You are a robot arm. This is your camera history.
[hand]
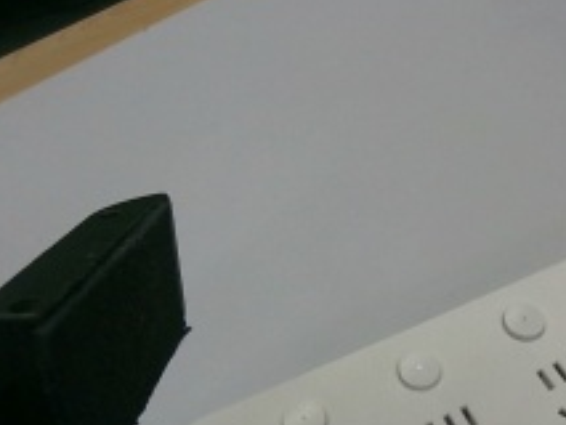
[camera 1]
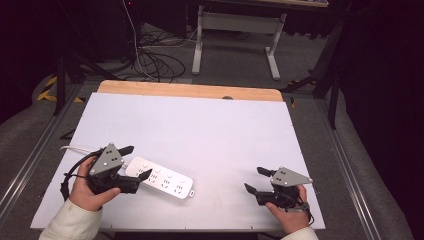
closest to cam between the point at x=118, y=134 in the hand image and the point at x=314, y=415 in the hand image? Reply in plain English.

Comparing how far the point at x=118, y=134 in the hand image and the point at x=314, y=415 in the hand image are from the camera, the nearer is the point at x=314, y=415 in the hand image.

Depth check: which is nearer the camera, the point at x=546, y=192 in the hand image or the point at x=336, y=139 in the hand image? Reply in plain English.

Out of the point at x=546, y=192 in the hand image and the point at x=336, y=139 in the hand image, closest to the camera is the point at x=546, y=192 in the hand image.

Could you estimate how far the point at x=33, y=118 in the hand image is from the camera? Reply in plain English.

The point at x=33, y=118 in the hand image sits 41 cm from the camera.

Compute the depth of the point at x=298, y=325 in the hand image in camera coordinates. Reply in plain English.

The distance between the lens and the point at x=298, y=325 in the hand image is 25 cm.

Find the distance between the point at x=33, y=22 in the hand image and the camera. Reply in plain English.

The depth of the point at x=33, y=22 in the hand image is 198 cm.

